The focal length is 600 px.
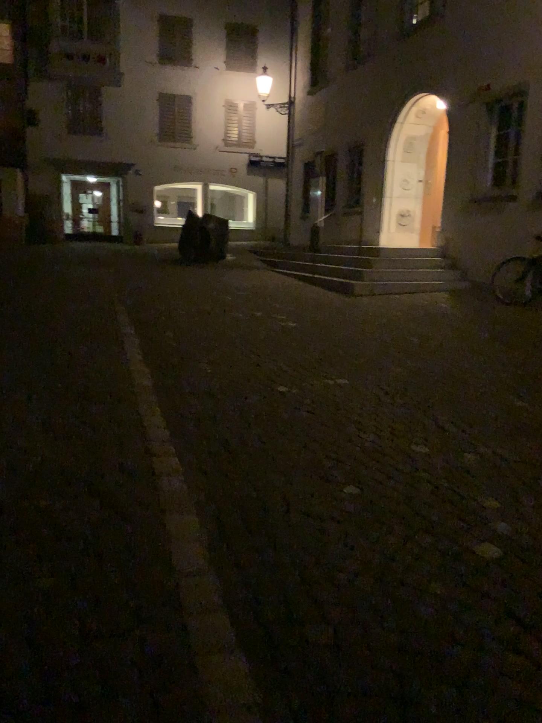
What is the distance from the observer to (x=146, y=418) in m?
3.75

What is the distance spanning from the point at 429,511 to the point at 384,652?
996 millimetres

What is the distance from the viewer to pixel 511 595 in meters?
2.14

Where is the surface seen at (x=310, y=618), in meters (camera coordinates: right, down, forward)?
(0.14, 0.88, 2.00)

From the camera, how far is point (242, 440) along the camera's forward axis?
11.5 feet

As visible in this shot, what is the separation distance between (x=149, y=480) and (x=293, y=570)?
0.95 meters

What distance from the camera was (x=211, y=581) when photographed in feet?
7.09

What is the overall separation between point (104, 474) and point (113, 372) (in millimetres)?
1750

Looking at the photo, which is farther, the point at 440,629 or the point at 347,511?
the point at 347,511

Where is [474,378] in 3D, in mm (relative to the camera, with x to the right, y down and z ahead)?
(1671, 204, 4914)

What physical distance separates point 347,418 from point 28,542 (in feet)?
7.17

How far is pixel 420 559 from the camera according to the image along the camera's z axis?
2367mm

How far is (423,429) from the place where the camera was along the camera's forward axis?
3781 millimetres

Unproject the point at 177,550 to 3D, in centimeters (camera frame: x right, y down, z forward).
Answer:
(-36, 76, 233)

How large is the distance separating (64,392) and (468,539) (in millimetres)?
2780

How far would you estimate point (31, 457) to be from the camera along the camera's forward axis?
120 inches

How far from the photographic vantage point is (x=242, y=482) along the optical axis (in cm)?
299

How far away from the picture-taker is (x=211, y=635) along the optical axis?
191 cm

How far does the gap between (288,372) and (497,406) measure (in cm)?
159
